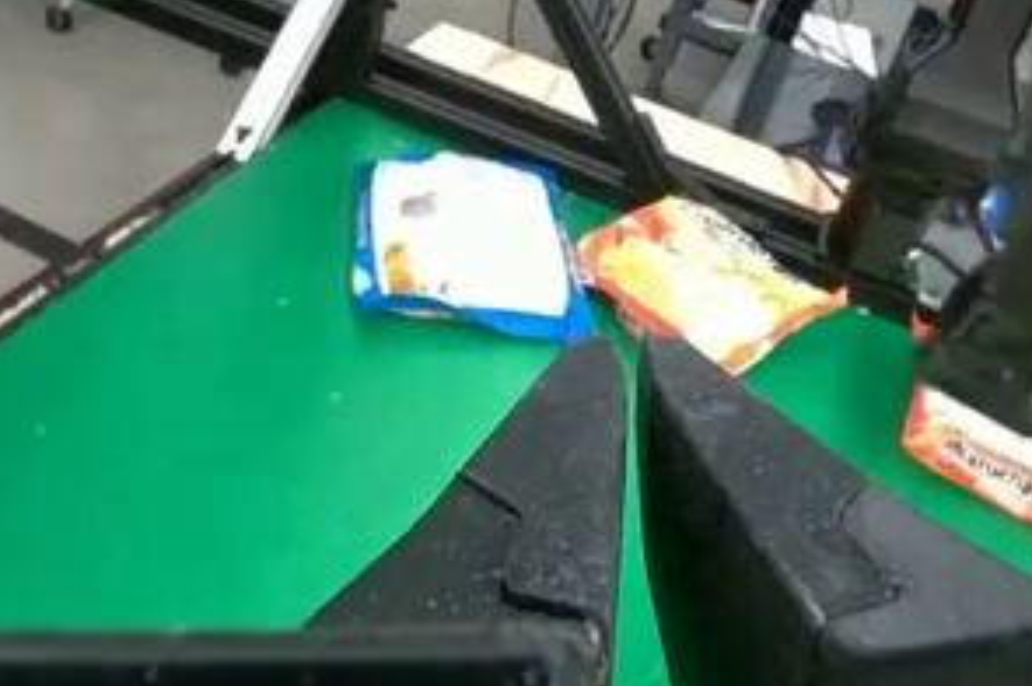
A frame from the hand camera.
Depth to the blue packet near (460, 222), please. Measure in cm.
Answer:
61.1
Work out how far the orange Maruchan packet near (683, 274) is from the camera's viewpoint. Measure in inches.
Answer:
24.2
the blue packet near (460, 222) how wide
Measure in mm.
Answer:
116
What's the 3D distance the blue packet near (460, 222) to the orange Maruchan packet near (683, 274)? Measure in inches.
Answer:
4.9
